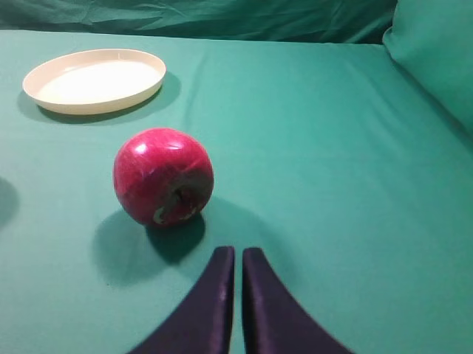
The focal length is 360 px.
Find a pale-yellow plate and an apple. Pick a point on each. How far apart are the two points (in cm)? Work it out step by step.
Pale-yellow plate: at (95, 79), depth ≈ 52.9 cm
Apple: at (163, 186), depth ≈ 26.5 cm
Difference across the image ≈ 20.7 cm
Depth difference = 52.9 - 26.5 = 26.4 cm
Straight-line distance = √(difference across the image² + depth difference²) = √(20.7² + 26.4²) = 33.5 cm
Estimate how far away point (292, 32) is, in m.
0.697
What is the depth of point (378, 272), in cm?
27.9
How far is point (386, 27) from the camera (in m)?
0.677
